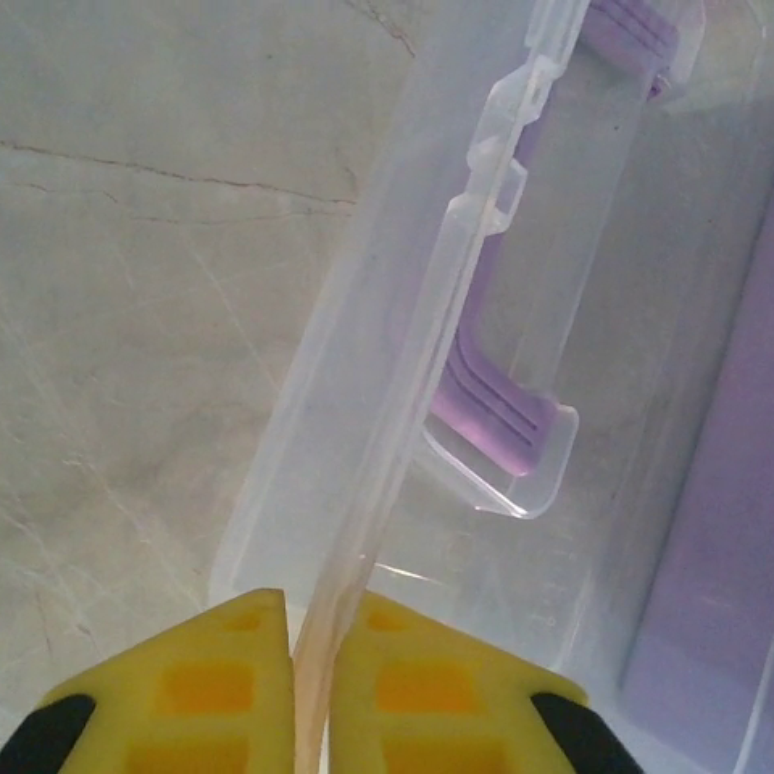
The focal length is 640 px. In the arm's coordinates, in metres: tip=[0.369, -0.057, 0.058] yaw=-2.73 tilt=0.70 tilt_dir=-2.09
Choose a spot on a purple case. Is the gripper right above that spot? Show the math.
Purple case: at (728, 669)
Where the gripper would land: (201, 559)
Error right in the image ≈ 0.154 m
Error up in the image ≈ -0.055 m
Image right, in the arm's axes = (cos(yaw), sin(yaw)) = (cos(-2.73), sin(-2.73)) = (-0.916, -0.400)
Image up, in the arm's axes = (-sin(yaw), cos(yaw)) = (0.400, -0.916)
Move = error right * image right + error up * image up = 0.154 * (-0.916, -0.400) + (-0.055) * (0.400, -0.916) = (-0.163, -0.011) m
Target = tip + move = (0.369, -0.057) + (-0.163, -0.011) = (0.206, -0.068) m
Length of the move = sqrt((-0.163)^2 + (-0.011)^2) = 0.163 m
Lined up (within 0.02 m)? 0.163 >= 0.02, so no
